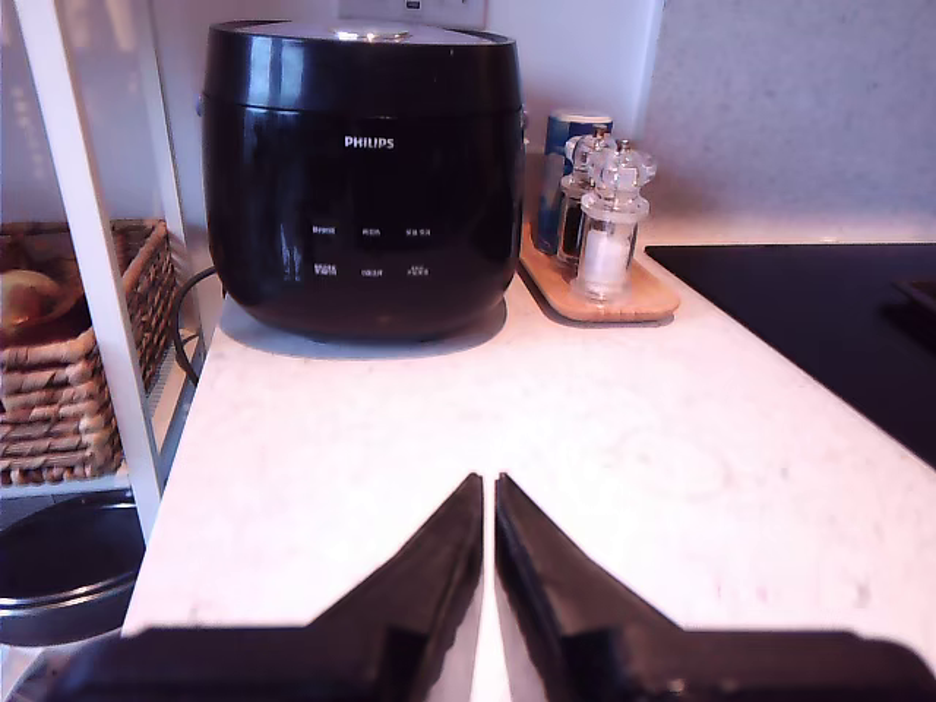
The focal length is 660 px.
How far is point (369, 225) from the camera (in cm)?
42.9
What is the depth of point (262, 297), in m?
0.47
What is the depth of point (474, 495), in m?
0.12
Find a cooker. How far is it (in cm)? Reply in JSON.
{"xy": [361, 176], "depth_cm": 41.3}
